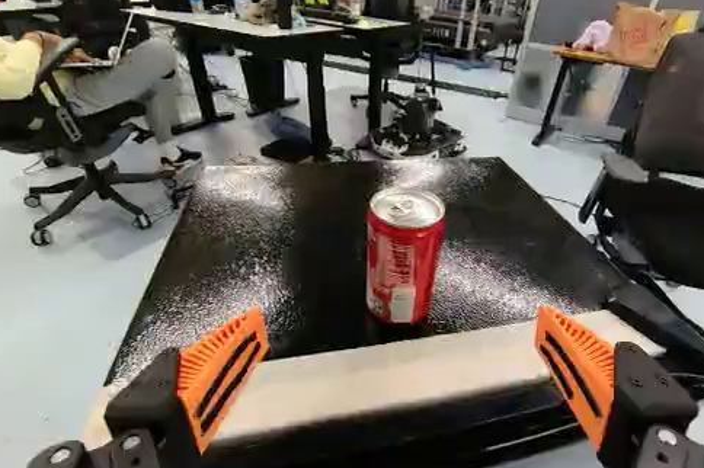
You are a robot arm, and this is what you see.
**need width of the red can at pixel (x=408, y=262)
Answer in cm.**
About 5.5 centimetres, judging by the image.

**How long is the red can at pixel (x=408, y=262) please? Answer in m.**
Estimated 0.109 metres.

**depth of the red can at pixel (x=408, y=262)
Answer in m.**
Somewhere near 0.253 metres.

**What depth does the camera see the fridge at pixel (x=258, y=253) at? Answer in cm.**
35.0 centimetres or so.

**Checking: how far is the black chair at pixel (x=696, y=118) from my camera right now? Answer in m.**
Looks like 1.191 metres.

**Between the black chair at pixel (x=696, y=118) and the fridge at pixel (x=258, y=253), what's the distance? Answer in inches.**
Around 59.2 inches.

